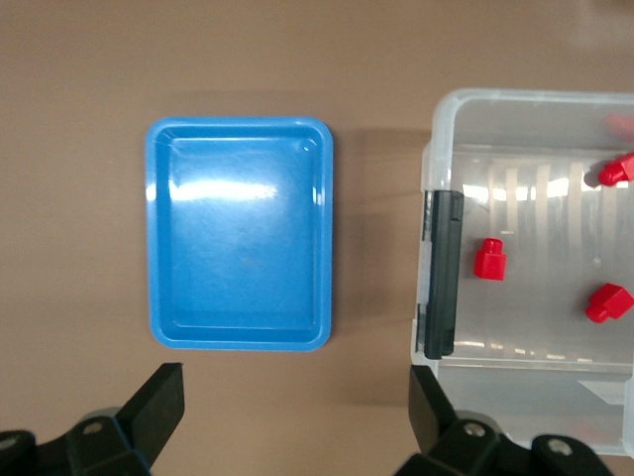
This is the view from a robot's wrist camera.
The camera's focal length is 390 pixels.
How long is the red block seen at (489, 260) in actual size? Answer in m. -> Maybe 0.058 m.
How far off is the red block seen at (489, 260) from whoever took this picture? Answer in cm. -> Roughly 53.2 cm.
